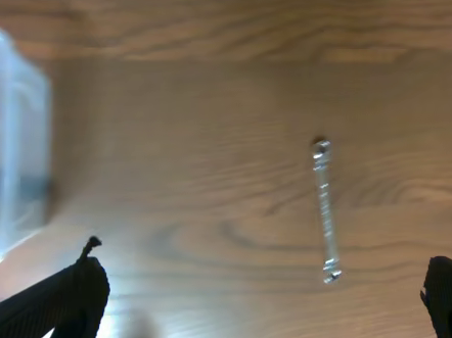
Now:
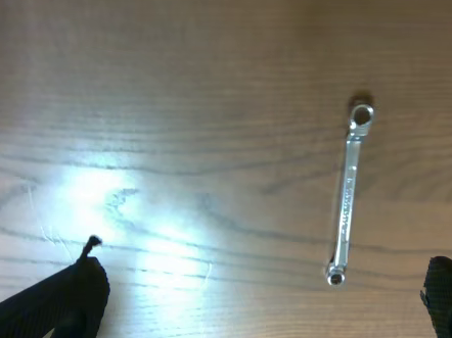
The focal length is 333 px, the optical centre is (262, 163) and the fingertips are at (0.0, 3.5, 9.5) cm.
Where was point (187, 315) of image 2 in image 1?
[223, 330]
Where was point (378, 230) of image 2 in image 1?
[352, 232]
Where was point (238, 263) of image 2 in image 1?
[257, 275]
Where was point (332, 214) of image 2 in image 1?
[316, 224]
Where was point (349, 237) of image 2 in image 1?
[332, 239]
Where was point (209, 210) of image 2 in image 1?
[230, 234]
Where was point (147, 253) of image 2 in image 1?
[189, 277]
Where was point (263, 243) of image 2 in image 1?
[272, 255]
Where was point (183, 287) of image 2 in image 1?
[217, 303]
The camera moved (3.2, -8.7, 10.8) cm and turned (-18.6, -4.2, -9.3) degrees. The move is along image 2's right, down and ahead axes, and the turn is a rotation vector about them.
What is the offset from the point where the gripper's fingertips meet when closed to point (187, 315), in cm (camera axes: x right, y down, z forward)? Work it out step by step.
In image 1: (223, 330)
Lens distortion: small
Corrected for the turn = (223, 330) rotated by (18.6, 4.2, 9.3) degrees = (235, 204)
Parallax in y = 204 - 315 = -111 px
Pixels from centre = 204 - 163 = 41 px
Depth = (focal length × move down - pixels from centre × move ahead) / parallax = (333 × (-8.7) - 41 × 10.8) / (-111) = (-2897.1 - 442.8) / (-111) = -3339.9 / (-111) = 30.1 cm
Right of the camera ≈ -6.8 cm
Down from the camera ≈ 13.9 cm
From the fingertips = (right, down, depth) - fingertips = (-6.8, 13.9, 30.1) - (0.0, 3.5, 9.5) = (-6.8, 10.4, 20.6) cm
Would closing now pinch that exact spot? no
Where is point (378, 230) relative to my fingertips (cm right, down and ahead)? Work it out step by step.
In image 1: (352, 232)
Lens distortion: small
Corrected for the turn = (352, 232) rotated by (18.6, 4.2, 9.3) degrees = (373, 139)
Parallax in y = 139 - 230 = -91 px
Pixels from centre = 139 - 163 = -24 px
Depth = (focal length × move down - pixels from centre × move ahead) / parallax = (333 × (-8.7) - (-24) × 10.8) / (-91) = (-2897.1 - (-259.2)) / (-91) = -2637.9 / (-91) = 29.0 cm
Right of the camera = (x - centre x) × depth / focal length = (378 - 262) × 29.0 / 333 = 10.1 cm
Down from the camera = (y - centre y) × depth / focal length = (230 - 163) × 29.0 / 333 = 5.8 cm
From the fingertips = (right, down, depth) - fingertips = (10.1, 5.8, 29.0) - (0.0, 3.5, 9.5) = (10.1, 2.3, 19.5) cm
Would closing now pinch that exact spot? no
